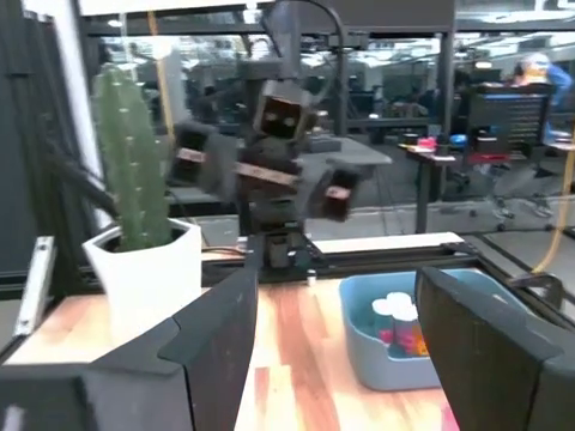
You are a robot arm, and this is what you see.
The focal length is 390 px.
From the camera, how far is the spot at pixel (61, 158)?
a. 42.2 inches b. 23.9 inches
b

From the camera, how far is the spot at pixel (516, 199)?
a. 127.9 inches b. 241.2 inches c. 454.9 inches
a

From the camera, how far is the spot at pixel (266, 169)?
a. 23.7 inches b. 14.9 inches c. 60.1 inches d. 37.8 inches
b

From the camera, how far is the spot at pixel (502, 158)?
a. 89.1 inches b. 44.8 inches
a

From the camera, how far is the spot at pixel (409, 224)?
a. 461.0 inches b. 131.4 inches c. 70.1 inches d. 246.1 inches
b

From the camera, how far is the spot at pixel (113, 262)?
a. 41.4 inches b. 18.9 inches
b

